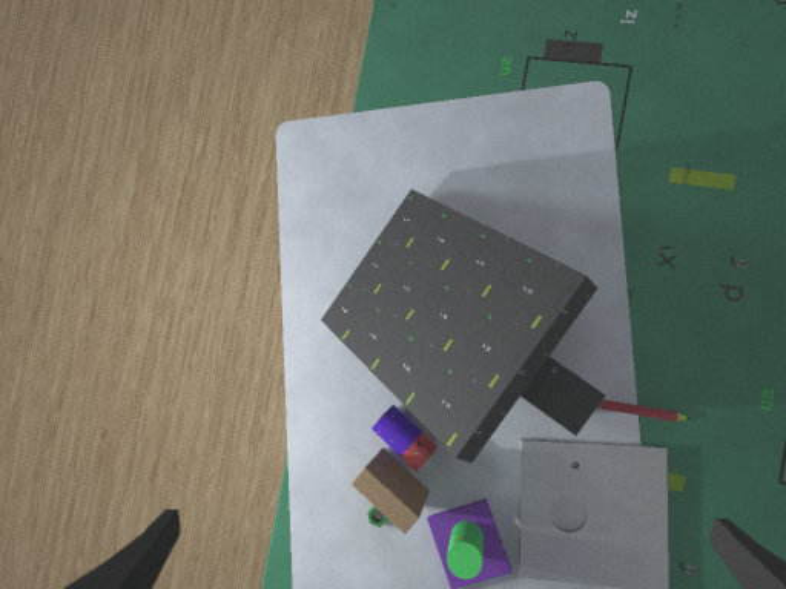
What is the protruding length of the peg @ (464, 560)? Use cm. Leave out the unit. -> 5.4
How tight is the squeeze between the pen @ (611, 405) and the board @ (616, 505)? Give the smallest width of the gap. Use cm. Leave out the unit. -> 2.5
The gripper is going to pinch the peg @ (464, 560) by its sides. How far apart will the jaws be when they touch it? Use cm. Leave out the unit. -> 3.1
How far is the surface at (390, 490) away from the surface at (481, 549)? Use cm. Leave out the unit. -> 10.0
